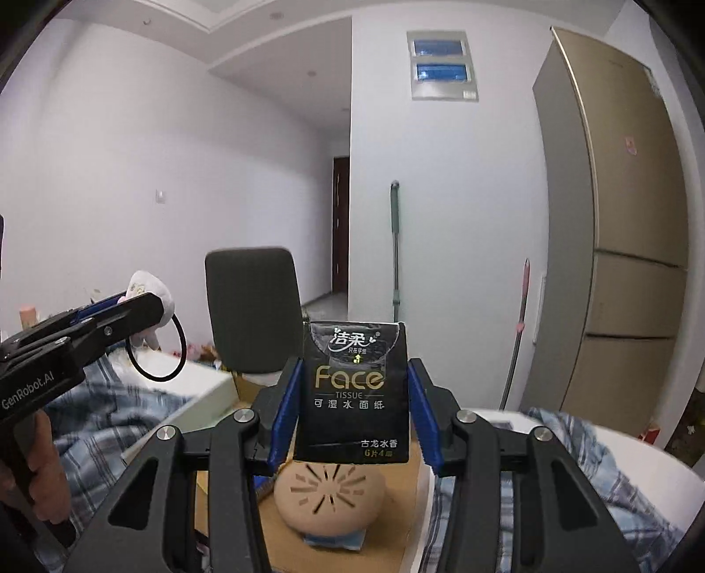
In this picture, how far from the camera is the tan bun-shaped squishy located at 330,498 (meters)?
0.151 m
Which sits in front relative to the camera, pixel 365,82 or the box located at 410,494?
the box located at 410,494
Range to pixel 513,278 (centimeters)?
107.1 cm
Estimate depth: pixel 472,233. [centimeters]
110.6 cm
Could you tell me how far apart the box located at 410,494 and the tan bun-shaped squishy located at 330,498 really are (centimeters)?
8.1 cm
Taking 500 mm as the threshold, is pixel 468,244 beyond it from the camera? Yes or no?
yes
